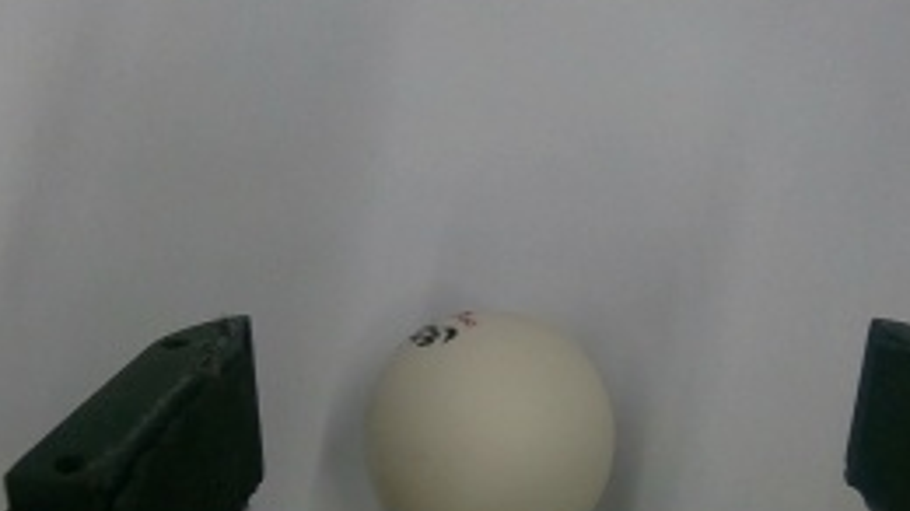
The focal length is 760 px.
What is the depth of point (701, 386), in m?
0.147
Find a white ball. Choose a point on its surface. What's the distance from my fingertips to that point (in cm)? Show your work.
Where the fingertips would meet: pixel (554, 362), depth ≈ 11.4 cm
White ball: pixel (491, 414), depth ≈ 10.8 cm
Ahead = object depth − fingertip depth = 10.8 − 11.4 = -0.6 cm
Right of the fingertips ≈ -0.9 cm
Down from the fingertips ≈ 0.7 cm
Total distance = √(ahead² + right² + down²) = √((-0.6)² + (-0.9)² + 0.7²) = 1.3 cm
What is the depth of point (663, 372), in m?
0.147
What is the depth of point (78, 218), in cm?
15.3
